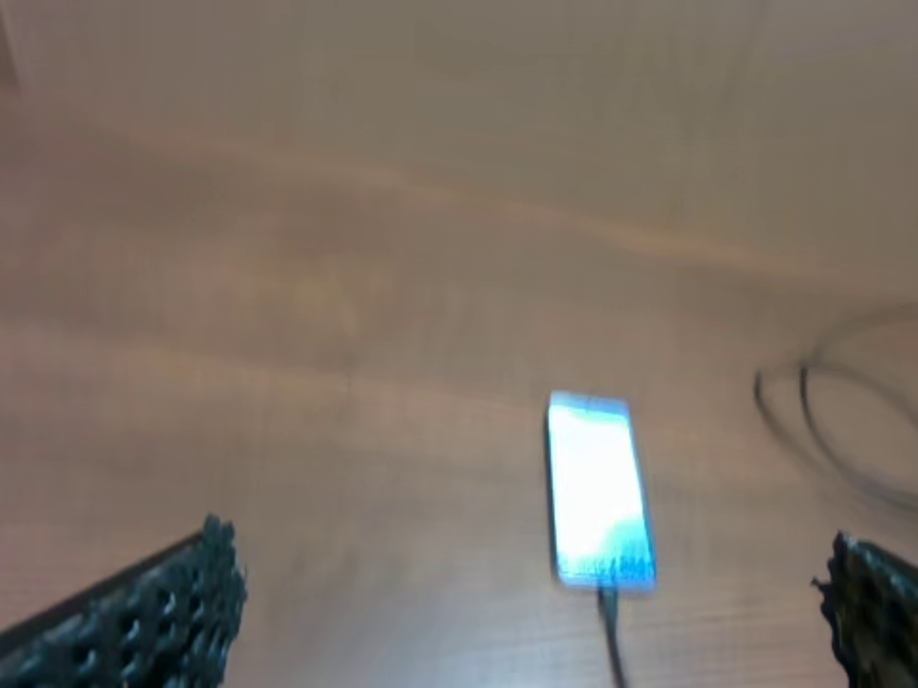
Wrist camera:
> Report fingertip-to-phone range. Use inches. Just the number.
15.3
